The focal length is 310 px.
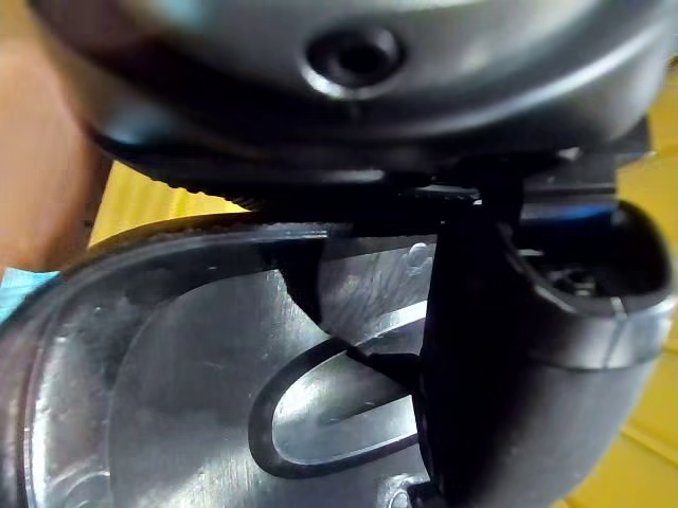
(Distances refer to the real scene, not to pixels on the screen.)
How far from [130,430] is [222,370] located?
3.1 centimetres

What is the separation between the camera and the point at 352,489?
0.12m

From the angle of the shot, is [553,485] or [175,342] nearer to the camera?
[553,485]

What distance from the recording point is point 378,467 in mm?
124

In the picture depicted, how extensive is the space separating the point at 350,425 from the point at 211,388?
5.0 cm

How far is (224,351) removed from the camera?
96mm

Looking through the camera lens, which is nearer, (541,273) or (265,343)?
(541,273)

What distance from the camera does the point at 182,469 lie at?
102 mm

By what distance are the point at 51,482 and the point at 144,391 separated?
2.9 cm

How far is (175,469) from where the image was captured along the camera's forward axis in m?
0.10

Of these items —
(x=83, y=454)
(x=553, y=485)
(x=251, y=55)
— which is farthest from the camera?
(x=83, y=454)

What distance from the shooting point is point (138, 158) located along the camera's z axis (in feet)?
0.20

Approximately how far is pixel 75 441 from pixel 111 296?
4.3 centimetres

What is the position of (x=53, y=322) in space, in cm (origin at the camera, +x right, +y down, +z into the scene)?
(-6.9, 1.2, 7.2)

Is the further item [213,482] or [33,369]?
[213,482]

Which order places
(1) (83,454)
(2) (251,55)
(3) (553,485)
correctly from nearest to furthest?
1. (2) (251,55)
2. (3) (553,485)
3. (1) (83,454)

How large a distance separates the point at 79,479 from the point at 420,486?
0.314ft

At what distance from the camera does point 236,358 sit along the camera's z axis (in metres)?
0.10

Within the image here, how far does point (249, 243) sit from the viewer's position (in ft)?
0.25

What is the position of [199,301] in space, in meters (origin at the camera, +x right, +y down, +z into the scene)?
(-0.044, 0.009, 0.090)

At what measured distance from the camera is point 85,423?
85mm

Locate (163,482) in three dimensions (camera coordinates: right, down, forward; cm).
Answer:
(-6.0, 6.7, 10.0)

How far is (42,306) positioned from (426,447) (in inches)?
3.92
